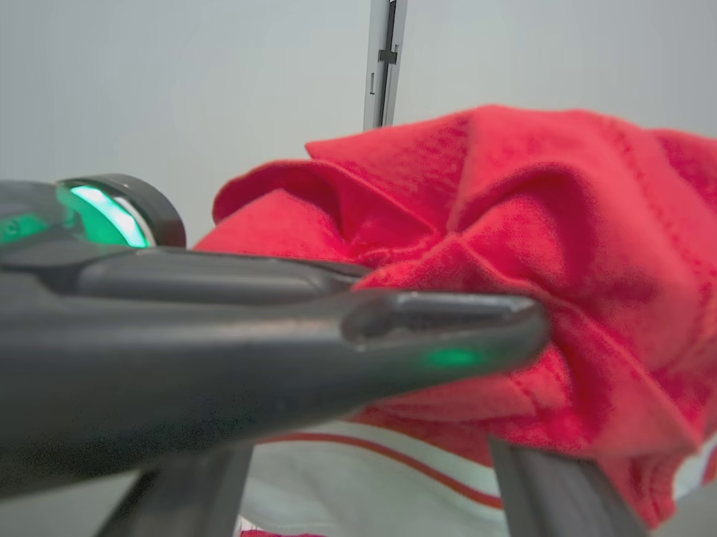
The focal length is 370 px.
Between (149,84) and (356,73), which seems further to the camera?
(356,73)

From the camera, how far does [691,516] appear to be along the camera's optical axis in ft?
1.690

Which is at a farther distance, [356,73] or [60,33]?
[356,73]

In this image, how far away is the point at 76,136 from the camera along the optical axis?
50.3 cm

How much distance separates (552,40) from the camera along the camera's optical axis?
1.679 feet

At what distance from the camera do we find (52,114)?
485 millimetres

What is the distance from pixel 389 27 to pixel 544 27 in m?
0.270

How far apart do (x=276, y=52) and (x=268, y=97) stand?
0.061m

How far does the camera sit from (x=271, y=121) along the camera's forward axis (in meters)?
0.554

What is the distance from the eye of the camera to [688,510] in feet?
1.711

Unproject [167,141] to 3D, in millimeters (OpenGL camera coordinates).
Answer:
(-262, 175, -497)

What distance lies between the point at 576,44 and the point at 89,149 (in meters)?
0.704

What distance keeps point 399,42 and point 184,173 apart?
1.525ft

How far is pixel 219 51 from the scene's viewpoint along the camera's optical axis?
0.464m

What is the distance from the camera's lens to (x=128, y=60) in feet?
1.558

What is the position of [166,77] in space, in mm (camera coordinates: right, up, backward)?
(-254, 253, -475)
